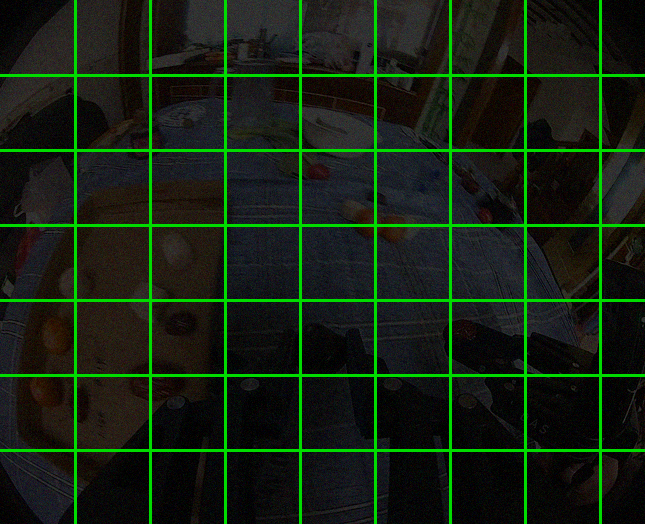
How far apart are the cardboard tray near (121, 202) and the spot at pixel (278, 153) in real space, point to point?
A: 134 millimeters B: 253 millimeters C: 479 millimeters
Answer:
B
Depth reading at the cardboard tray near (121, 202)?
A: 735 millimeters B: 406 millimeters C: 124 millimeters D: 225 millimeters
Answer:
D
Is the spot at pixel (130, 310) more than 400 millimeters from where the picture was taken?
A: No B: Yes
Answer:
A
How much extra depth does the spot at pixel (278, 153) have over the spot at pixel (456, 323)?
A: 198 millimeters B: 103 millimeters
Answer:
A
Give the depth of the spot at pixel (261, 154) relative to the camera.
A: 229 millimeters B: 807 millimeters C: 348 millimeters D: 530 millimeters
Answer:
C
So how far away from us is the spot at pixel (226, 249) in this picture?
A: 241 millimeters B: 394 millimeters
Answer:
A
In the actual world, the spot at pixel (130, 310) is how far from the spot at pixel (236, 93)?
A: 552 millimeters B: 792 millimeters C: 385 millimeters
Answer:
C
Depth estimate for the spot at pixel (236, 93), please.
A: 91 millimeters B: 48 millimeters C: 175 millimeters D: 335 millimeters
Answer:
D
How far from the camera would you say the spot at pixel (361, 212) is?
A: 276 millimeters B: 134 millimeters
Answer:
A
